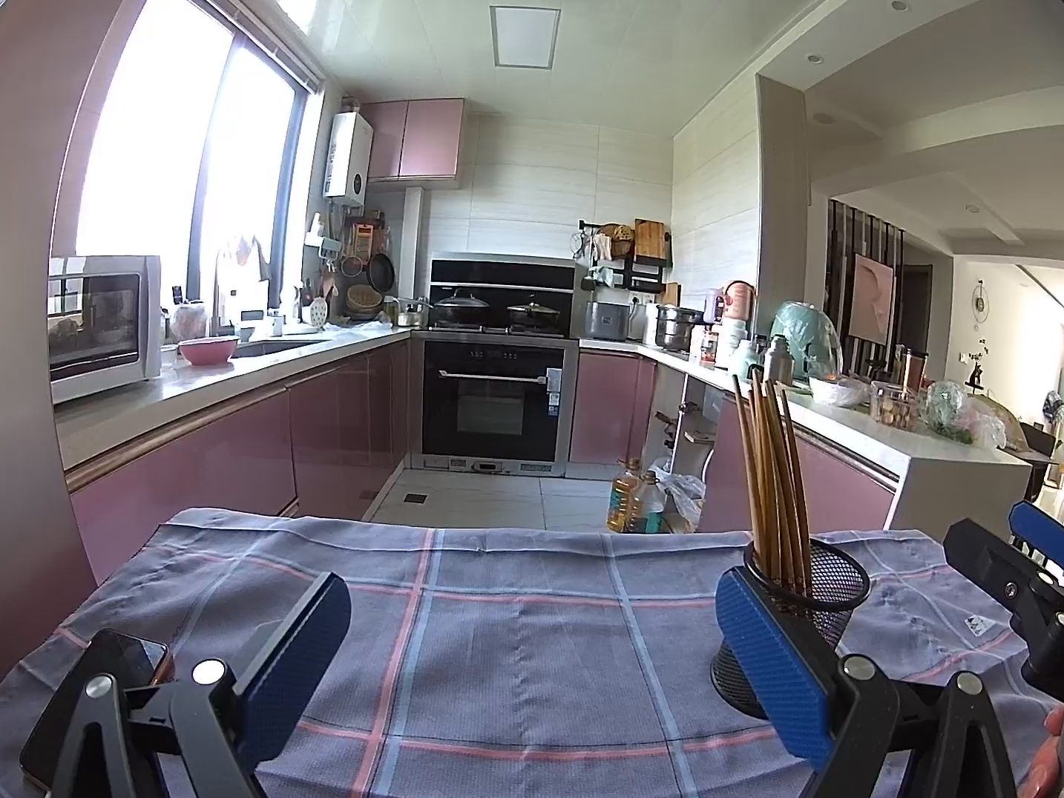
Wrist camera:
Q: In this picture, how far from the camera is the oven at (493, 404)? Give it in feet. Digits only.
A: 8.2
Q: Any idea how wide the oven at (493, 404) is? Give it in feet. Digits only.
A: 2.9
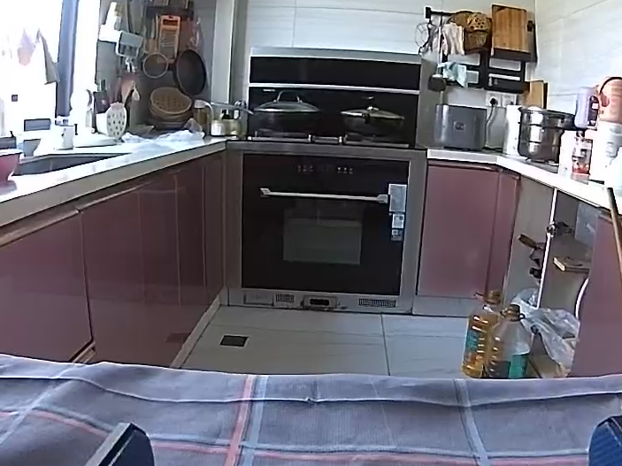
Q: In this picture, how far from the camera is the oven at (328, 220)? Give it in feet. Digits only.
A: 8.2
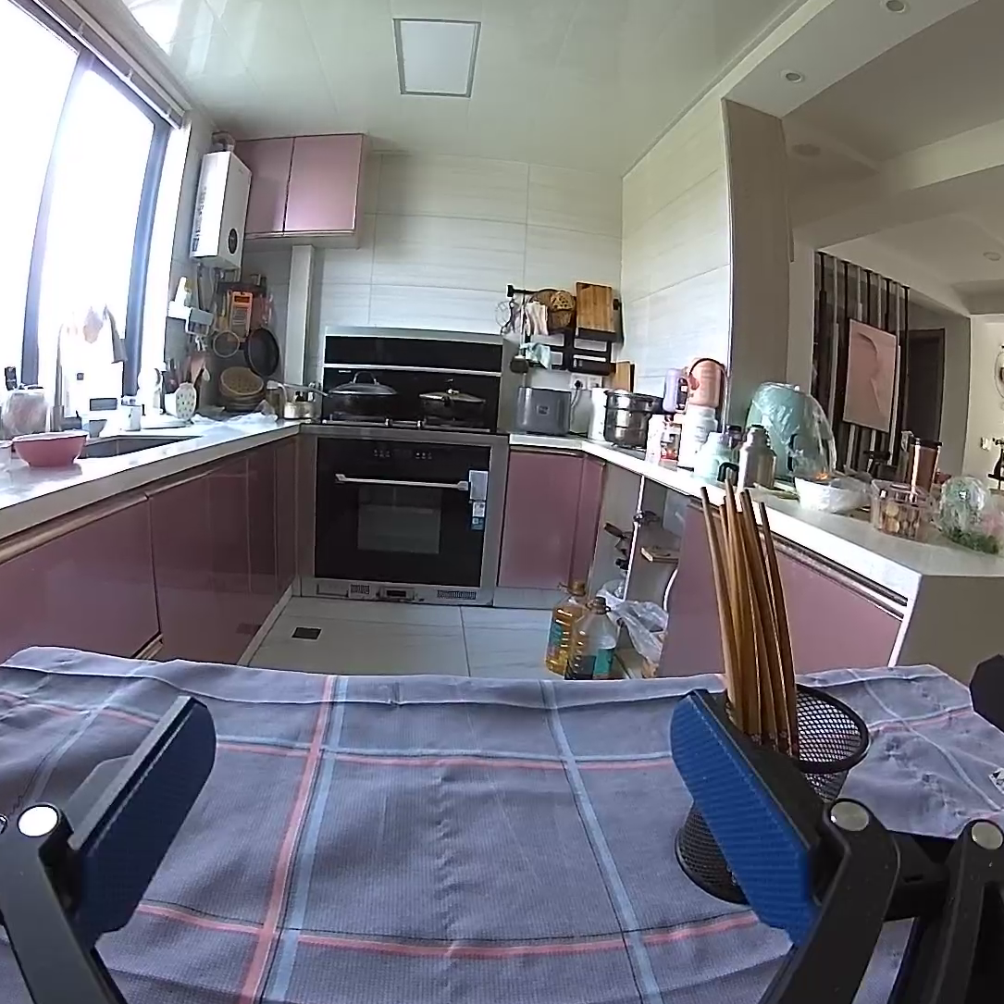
Q: In this picture, how far from the camera is the oven at (408, 504)? Give it in feet. Digits only.
A: 8.2
